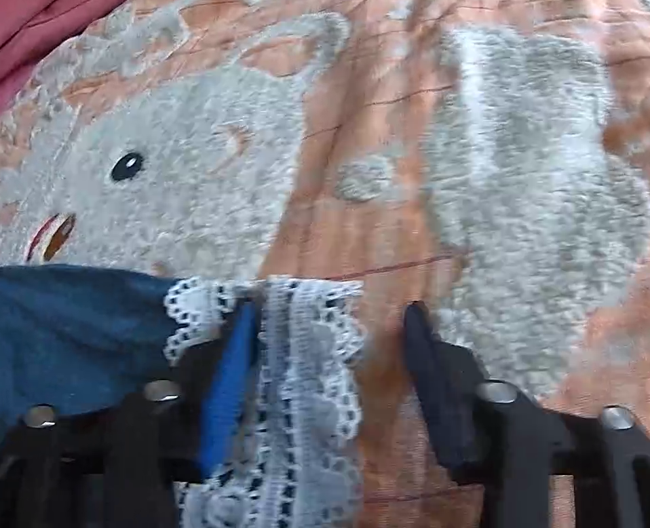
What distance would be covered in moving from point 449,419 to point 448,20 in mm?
202

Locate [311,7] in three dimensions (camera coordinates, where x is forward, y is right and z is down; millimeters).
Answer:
(275, -11, -195)

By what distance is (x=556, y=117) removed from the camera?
13.7 centimetres

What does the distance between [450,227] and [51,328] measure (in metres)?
0.17

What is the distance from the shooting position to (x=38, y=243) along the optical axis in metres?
0.24

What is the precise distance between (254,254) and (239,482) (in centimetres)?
8.6

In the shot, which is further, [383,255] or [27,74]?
[27,74]

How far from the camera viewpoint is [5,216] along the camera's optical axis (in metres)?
0.28

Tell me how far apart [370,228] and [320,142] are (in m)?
0.06

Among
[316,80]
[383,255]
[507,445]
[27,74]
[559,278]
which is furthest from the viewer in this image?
[27,74]

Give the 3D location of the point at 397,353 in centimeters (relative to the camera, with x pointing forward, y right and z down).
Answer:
(12.4, 2.2, 2.7)

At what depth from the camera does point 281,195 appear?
16.7 centimetres

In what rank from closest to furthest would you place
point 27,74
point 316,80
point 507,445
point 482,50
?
point 507,445, point 482,50, point 316,80, point 27,74

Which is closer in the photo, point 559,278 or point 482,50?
point 559,278

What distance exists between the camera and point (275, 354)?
10.6cm

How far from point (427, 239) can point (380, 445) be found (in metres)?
0.07

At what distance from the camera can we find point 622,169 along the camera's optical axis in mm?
120

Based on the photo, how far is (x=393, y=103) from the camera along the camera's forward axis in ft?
0.55

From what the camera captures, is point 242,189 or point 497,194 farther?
point 242,189

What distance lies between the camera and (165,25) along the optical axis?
1.197ft

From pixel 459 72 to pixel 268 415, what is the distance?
155 millimetres

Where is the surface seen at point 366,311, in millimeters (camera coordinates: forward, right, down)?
(133, 13, 15)

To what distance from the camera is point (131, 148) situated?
25.2 cm
